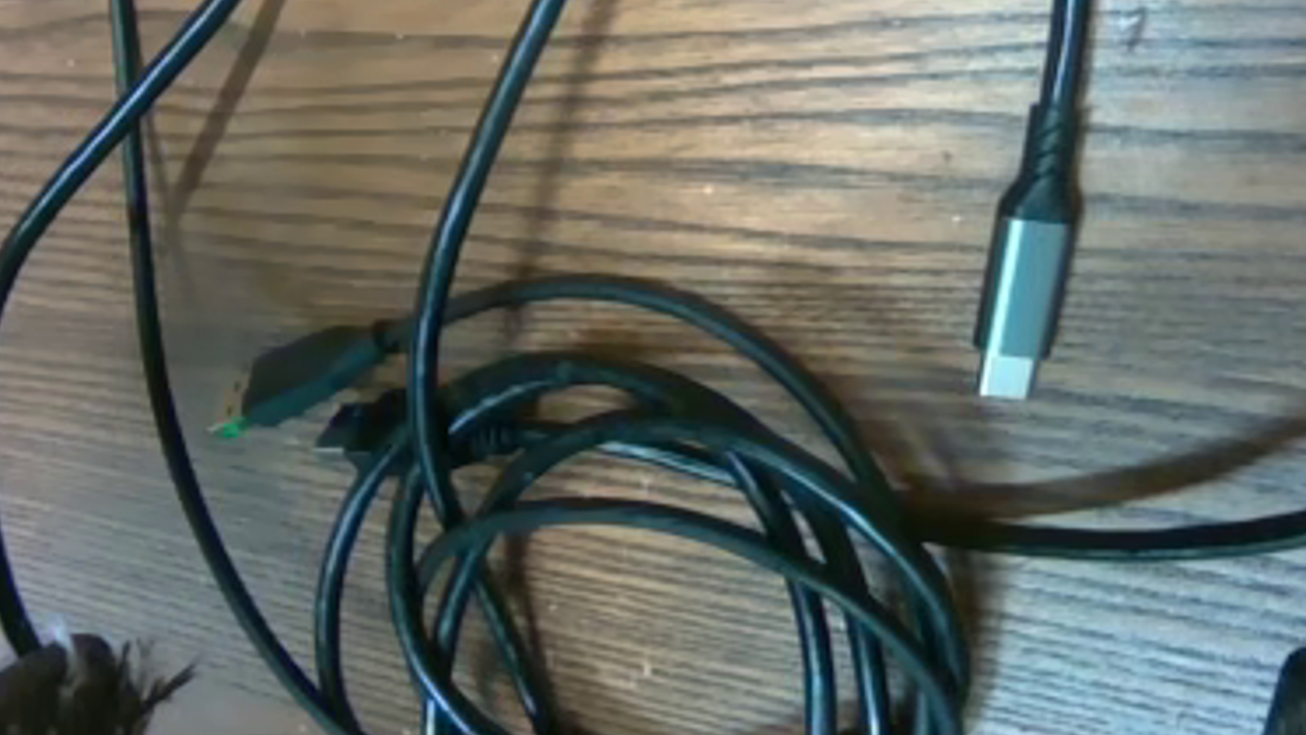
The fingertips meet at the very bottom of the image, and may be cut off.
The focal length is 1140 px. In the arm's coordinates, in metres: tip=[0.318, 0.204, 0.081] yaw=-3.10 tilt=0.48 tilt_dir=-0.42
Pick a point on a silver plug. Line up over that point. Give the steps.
Silver plug: at (1017, 306)
Where the gripper would land: (967, 396)
Gap right in the picture ≈ 0.008 m
Gap up in the picture ≈ 0.018 m
Picture right, in the arm's axes = (cos(yaw), sin(yaw)) = (cos(-3.10), sin(-3.10)) = (-0.999, -0.042)
Picture up, in the arm's axes = (-sin(yaw), cos(yaw)) = (0.042, -0.999)
Move = gap right * picture right + gap up * picture up = 0.008 * (-0.999, -0.042) + 0.018 * (0.042, -0.999) = (-0.007, -0.018) m
Target = tip + move = (0.318, 0.204) + (-0.007, -0.018) = (0.311, 0.186) m
Length of the move = sqrt((-0.007)^2 + (-0.018)^2) = 0.019 m
Lined up to begin with (within 0.02 m)? 0.019 < 0.02, so yes
